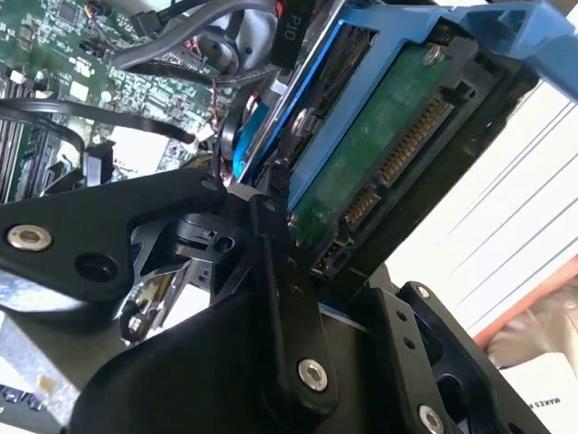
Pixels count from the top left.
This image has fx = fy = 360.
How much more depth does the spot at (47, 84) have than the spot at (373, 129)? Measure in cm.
19.1 centimeters
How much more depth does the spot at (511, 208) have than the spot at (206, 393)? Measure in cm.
30.3 centimeters
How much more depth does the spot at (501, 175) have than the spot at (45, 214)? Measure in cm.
27.7 centimeters
